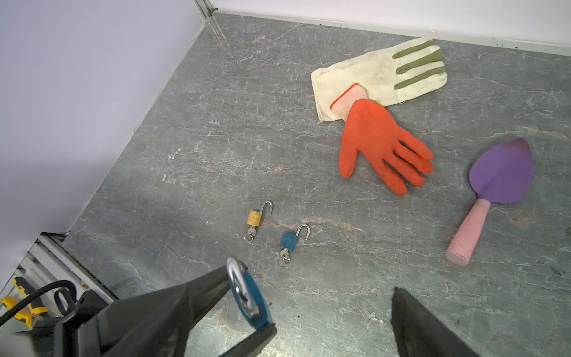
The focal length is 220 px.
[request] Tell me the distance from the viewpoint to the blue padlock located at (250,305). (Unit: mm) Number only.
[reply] 131
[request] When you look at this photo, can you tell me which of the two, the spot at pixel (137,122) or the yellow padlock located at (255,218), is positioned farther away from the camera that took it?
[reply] spot at pixel (137,122)
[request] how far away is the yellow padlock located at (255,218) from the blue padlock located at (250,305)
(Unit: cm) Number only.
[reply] 27.1
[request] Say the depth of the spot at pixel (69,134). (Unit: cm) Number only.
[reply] 50.1
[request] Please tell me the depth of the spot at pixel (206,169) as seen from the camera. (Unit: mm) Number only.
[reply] 480
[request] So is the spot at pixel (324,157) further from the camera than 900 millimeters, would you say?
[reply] No
